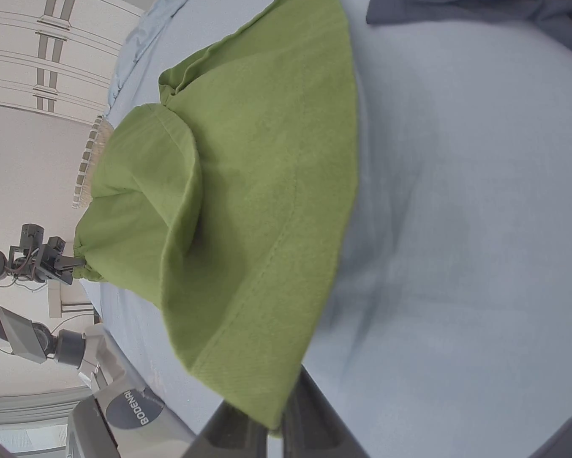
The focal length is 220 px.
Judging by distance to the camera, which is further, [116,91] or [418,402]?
[116,91]

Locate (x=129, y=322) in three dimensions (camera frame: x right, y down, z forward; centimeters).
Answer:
(-23.1, 13.4, 25.7)

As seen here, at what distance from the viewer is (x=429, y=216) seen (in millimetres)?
80

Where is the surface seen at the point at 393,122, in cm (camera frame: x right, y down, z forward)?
(5.0, -5.0, 9.3)

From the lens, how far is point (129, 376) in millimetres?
234

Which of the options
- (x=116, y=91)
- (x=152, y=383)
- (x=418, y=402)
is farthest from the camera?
(x=116, y=91)

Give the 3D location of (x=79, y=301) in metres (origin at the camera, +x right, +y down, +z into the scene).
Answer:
(-2.868, 0.940, 2.162)

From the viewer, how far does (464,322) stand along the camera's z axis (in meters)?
0.065

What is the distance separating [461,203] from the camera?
0.240 ft

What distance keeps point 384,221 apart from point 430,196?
0.022m

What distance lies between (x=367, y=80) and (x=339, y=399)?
0.161 meters

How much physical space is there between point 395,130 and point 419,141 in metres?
0.012

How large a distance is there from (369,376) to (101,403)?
321mm

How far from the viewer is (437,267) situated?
75 mm

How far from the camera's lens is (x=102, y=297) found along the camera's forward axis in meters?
0.391

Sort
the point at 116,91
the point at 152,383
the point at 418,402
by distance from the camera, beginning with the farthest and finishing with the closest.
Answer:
the point at 116,91 > the point at 152,383 > the point at 418,402

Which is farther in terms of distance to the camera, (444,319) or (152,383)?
(152,383)

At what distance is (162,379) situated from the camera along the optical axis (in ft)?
0.610

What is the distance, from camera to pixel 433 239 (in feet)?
0.256

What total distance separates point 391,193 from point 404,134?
2.8cm

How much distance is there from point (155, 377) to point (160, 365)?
0.089 ft

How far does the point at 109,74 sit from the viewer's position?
1141 millimetres
